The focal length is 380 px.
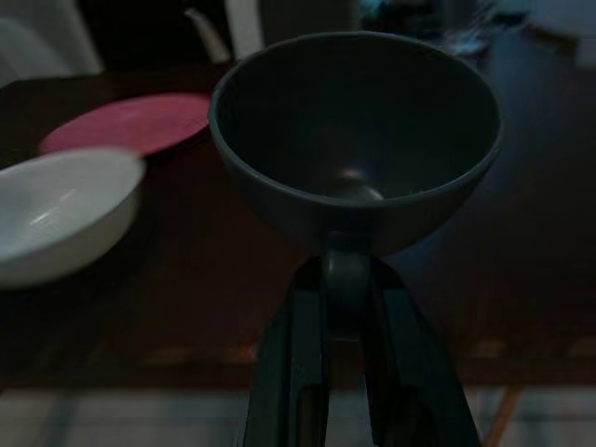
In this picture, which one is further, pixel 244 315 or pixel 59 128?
pixel 59 128

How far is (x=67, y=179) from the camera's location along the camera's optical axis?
31.2cm

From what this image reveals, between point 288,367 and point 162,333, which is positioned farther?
point 162,333

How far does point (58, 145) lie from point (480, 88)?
18.03 inches

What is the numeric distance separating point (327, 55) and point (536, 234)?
178 millimetres

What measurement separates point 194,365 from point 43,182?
221 millimetres

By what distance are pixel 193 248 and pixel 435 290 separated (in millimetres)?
151

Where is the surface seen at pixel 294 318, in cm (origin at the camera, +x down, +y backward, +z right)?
(2.0, -7.6, 0.0)

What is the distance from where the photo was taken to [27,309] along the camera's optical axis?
0.22 metres

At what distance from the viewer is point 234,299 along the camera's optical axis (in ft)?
0.69

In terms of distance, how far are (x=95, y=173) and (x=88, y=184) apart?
11 mm

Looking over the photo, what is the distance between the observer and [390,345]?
71 mm

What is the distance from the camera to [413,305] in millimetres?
81

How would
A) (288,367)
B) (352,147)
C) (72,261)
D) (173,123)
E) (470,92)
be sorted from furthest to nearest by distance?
(173,123) → (72,261) → (352,147) → (470,92) → (288,367)

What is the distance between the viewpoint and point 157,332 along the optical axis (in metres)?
0.20

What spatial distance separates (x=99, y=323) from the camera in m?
0.21

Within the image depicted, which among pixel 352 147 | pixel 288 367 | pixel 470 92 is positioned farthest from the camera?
pixel 352 147

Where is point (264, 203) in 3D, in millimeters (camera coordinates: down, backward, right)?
(-4, -98, -8)

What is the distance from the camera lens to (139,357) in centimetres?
19.1

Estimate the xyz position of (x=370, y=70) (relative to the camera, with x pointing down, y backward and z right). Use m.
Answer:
(-0.056, -0.144, 0.028)

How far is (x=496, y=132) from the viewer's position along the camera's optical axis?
0.10 metres

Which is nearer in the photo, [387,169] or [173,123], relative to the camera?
[387,169]

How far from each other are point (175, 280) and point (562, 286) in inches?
8.49
